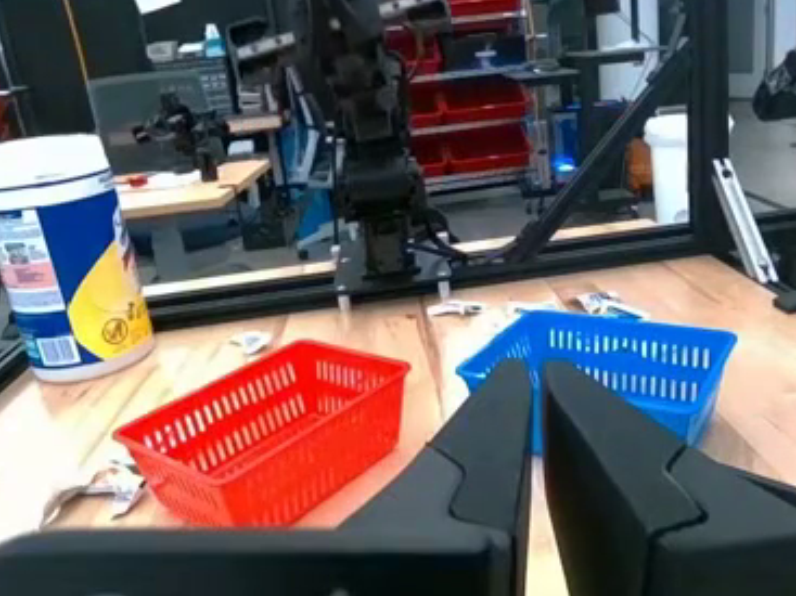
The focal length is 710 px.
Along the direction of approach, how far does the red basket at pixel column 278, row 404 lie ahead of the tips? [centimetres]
33.9cm along the approach axis.
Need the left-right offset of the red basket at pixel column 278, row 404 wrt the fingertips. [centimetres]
Estimate: 15.0cm left.
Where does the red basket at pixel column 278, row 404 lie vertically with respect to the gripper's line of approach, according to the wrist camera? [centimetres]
Approximately 20.2cm down.
